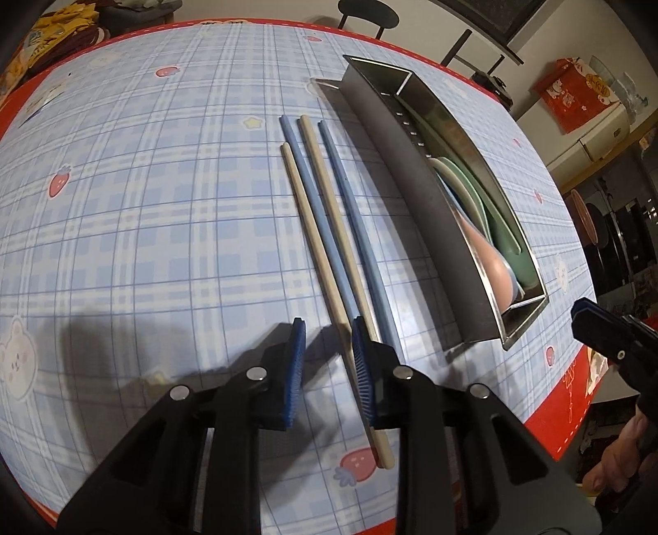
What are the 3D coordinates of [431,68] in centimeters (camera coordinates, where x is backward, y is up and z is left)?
(-37.1, 39.9, -20.9)

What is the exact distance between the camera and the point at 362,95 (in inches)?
7.45

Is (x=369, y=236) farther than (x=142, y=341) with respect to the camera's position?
Yes

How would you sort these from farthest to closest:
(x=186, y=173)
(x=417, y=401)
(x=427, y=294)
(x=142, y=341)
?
(x=427, y=294)
(x=186, y=173)
(x=142, y=341)
(x=417, y=401)

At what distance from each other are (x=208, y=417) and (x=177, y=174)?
0.474 ft

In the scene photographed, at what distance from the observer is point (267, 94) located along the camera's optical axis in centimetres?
18.9

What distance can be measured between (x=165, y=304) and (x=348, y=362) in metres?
0.10

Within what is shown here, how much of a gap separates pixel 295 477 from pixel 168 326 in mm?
105

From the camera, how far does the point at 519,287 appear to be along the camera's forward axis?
6.18 inches

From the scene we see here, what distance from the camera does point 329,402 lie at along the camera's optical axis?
0.398 ft

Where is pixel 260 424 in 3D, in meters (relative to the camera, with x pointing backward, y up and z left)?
(-0.064, -0.049, 0.021)

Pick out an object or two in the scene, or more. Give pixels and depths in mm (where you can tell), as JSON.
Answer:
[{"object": "steel utensil tray", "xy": [415, 214], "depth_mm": 182}, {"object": "red box", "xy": [572, 95]}]

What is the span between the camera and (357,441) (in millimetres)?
116

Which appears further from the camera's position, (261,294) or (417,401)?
(261,294)

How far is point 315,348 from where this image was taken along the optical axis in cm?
13.0

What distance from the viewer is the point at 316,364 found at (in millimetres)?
127

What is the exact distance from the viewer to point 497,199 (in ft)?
0.61

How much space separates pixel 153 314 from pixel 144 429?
7.7 centimetres
